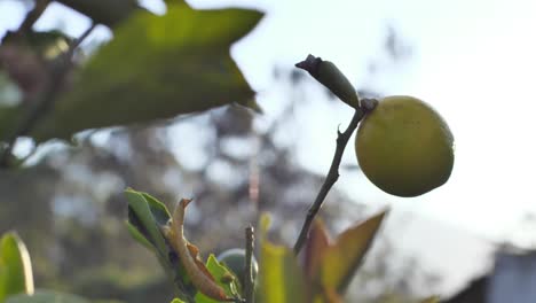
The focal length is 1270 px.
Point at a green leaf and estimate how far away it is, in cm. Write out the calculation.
Pixel: (156, 71)
Edge pixels: (32, 133), (261, 16)
Span in the image = √((261 - 32)² + (133 - 16)²) = 257 px
Actual span ≈ 9.0 cm
Depth = focal length × actual span / span in the image = 1270 × 9.0 / 257 = 44.5 cm
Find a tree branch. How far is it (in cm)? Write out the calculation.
Pixel: (340, 140)
Edge pixels: (297, 253), (340, 74)
Span in the image = √((340 - 297)² + (253 - 74)²) = 184 px
Actual span ≈ 9.0 cm
Depth = focal length × actual span / span in the image = 1270 × 9.0 / 184 = 62.1 cm
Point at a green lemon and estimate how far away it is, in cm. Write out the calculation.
Pixel: (404, 147)
Edge pixels: (375, 109), (436, 186)
Span in the image = √((436 - 375)² + (186 - 109)²) = 98 px
Actual span ≈ 5.1 cm
Depth = focal length × actual span / span in the image = 1270 × 5.1 / 98 = 66.1 cm
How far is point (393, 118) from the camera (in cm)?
64.5
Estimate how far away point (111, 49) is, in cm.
43.7
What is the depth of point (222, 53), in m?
0.449
